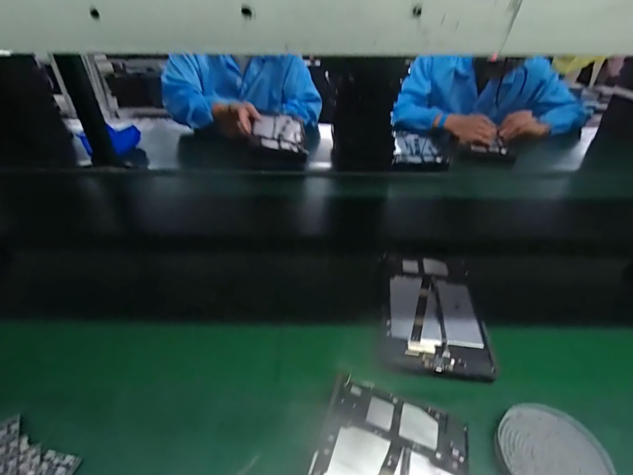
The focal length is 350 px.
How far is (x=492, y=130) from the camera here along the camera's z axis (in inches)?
39.66

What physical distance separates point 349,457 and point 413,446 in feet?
0.238

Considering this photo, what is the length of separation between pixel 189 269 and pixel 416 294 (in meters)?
0.633

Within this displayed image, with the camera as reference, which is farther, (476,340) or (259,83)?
(259,83)

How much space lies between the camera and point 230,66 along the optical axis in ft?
3.665

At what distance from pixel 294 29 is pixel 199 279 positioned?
84.8 centimetres

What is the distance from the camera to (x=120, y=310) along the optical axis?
33.97 inches

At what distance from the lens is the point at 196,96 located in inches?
41.04

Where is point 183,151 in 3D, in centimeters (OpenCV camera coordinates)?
(-43.2, -27.9, 114.3)

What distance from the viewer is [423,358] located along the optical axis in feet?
1.591

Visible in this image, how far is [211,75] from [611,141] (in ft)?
4.320

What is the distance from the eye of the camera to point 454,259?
0.654 meters

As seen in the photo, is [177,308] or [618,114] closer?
[177,308]

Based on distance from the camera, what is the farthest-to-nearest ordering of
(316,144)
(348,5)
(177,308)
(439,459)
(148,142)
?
(316,144) → (148,142) → (177,308) → (439,459) → (348,5)

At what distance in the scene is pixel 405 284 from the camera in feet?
1.950

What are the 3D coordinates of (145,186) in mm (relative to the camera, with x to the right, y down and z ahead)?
(-472, -141, 968)

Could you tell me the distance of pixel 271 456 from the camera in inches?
15.79

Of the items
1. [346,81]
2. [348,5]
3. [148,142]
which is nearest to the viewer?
[348,5]

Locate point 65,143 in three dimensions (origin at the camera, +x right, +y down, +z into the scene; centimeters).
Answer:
(-81.4, -30.3, 113.8)

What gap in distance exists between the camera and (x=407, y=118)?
1197 mm

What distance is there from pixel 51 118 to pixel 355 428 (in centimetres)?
122.6

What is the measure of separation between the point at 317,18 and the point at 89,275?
0.868 metres

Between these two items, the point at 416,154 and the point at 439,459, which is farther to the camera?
the point at 416,154
